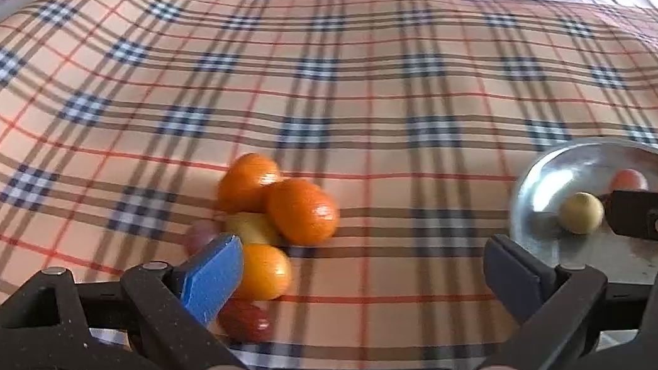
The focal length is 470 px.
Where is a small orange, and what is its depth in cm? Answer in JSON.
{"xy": [304, 214], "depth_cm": 26.0}
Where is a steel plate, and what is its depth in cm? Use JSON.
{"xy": [577, 165], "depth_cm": 31.7}
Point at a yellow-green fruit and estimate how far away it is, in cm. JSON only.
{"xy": [580, 214], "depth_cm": 27.7}
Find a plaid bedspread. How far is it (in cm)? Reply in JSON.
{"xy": [77, 134], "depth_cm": 33.4}
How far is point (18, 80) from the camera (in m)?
0.333
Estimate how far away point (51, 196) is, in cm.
27.8
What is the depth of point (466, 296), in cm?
25.0
